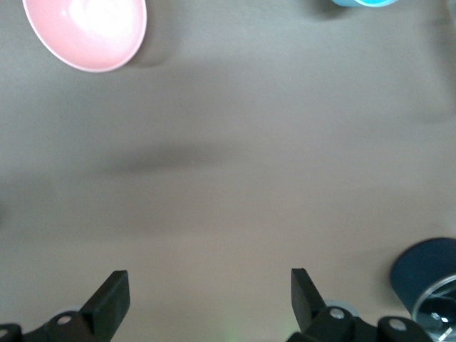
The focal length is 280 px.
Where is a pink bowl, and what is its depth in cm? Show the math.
Position in the image: (95, 35)
Edges: (38, 36), (143, 36)
Size in the image = 143 − 38 = 105 px
Physical size ≈ 12.2 cm
Distance = focal length × physical size ÷ size in the image = 280 × 12.2 ÷ 105 = 32.5 cm
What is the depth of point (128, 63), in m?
0.379
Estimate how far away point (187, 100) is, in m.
0.400
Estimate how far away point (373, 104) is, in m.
0.402
